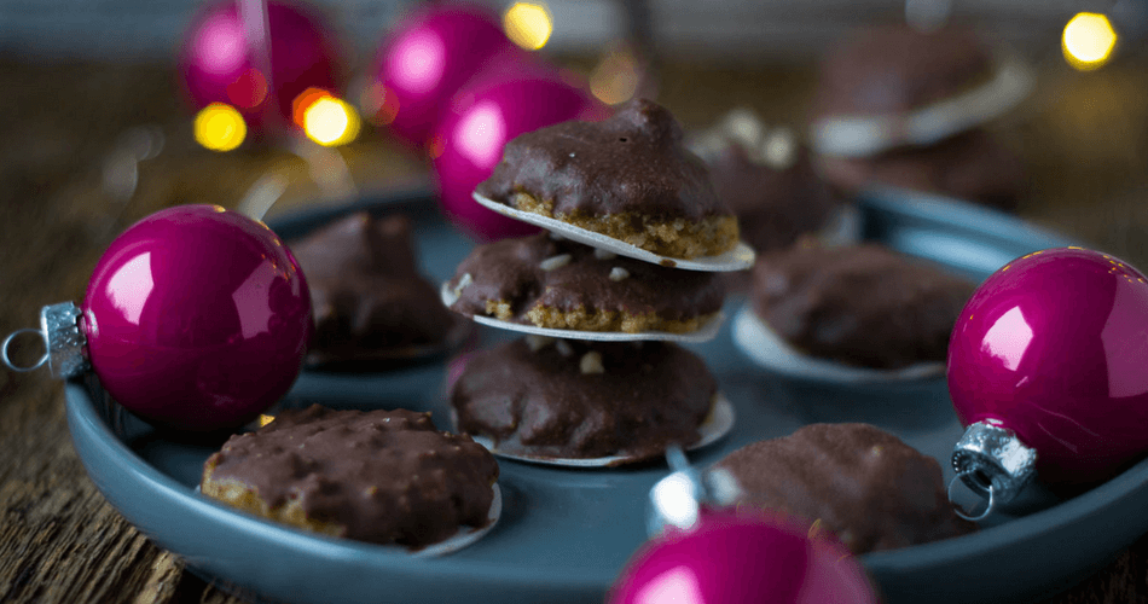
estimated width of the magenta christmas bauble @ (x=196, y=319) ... 4.4 centimetres
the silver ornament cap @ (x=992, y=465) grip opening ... 1.5 centimetres
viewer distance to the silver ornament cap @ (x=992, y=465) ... 28.1 centimetres
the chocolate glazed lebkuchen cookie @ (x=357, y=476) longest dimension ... 5.2 centimetres
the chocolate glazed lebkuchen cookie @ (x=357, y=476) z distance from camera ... 27.1 centimetres
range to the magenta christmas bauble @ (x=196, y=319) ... 29.3 centimetres
